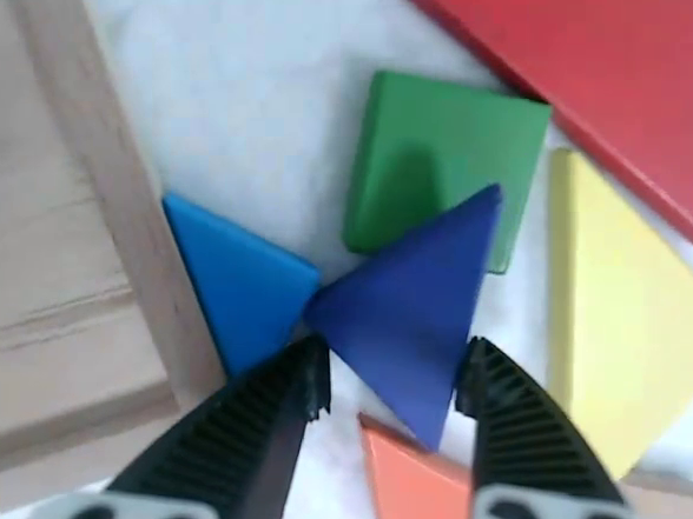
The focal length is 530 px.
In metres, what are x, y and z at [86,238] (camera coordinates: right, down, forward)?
(-0.049, -0.004, 0.102)

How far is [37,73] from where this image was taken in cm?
9.4

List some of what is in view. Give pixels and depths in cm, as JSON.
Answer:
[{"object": "green square", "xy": [435, 151], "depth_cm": 10.7}, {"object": "wooden tray", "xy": [118, 221], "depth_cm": 10.1}, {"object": "light blue triangle", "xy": [241, 281], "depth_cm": 10.8}, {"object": "dark blue triangle", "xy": [411, 305], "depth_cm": 10.3}]

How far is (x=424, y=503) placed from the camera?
5.04 inches

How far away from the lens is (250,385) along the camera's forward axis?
0.343 ft

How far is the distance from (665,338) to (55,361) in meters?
0.134

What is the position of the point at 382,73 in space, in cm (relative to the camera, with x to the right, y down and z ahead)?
(0.7, -3.5, 10.2)

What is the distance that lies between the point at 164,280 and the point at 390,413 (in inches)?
2.38

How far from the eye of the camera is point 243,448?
0.297ft

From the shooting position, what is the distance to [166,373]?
112 millimetres

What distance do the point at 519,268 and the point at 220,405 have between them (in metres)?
0.071

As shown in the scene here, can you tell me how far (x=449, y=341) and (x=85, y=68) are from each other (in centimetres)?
8.3

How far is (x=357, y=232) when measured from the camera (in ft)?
0.354

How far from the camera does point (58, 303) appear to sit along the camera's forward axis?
0.104 m

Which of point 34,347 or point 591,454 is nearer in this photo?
point 591,454

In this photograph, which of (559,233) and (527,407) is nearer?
(527,407)

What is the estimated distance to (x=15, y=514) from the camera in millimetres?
117
